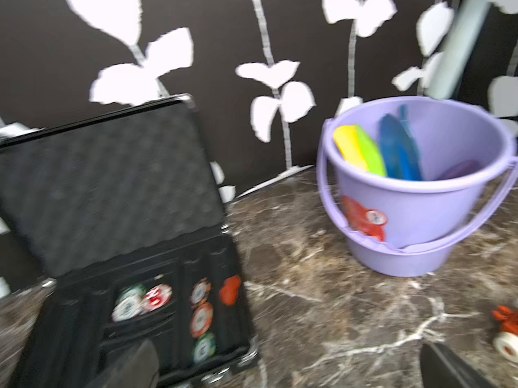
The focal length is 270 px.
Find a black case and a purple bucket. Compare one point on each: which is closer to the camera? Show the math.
Black case: at (101, 189), depth ≈ 40.5 cm
Purple bucket: at (405, 226), depth ≈ 31.5 cm
Compare the depths: 31.5 < 40.5
Answer: purple bucket
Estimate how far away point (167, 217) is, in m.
0.446
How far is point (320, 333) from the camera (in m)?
0.353
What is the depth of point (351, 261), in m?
0.431
